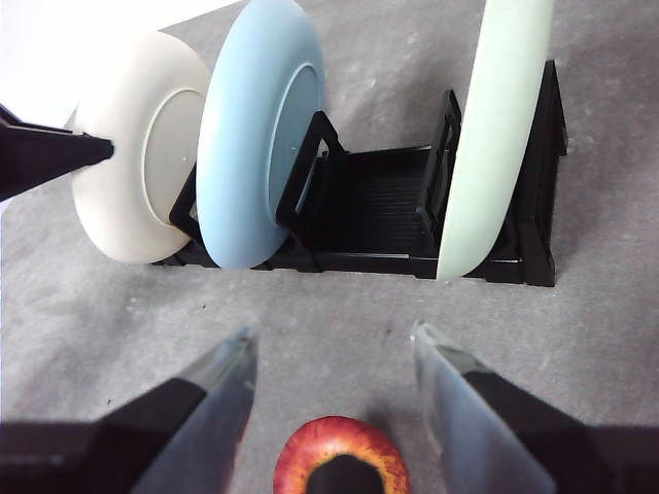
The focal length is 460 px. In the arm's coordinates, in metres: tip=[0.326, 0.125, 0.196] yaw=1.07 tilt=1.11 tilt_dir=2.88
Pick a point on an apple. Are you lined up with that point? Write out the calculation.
Apple: at (333, 455)
Where the gripper would land, going straight down: (472, 478)
Error right in the picture ≈ -0.059 m
Error up in the picture ≈ 0.004 m
Picture right, in the arm's axes = (cos(yaw), sin(yaw)) = (cos(1.07), sin(1.07)) = (0.480, 0.877)
Picture up, in the arm's axes = (-sin(yaw), cos(yaw)) = (-0.877, 0.480)
Move = error right × picture right + error up × picture up = -0.059 × (0.480, 0.877) + 0.004 × (-0.877, 0.480) = (-0.032, -0.050) m
Target = tip + move = (0.326, 0.125) + (-0.032, -0.050) = (0.294, 0.075) m
Length of the move = √((-0.032)² + (-0.050)²) = 0.059 m
Lined up (within 0.02 m)? 0.059 ≥ 0.02, so no
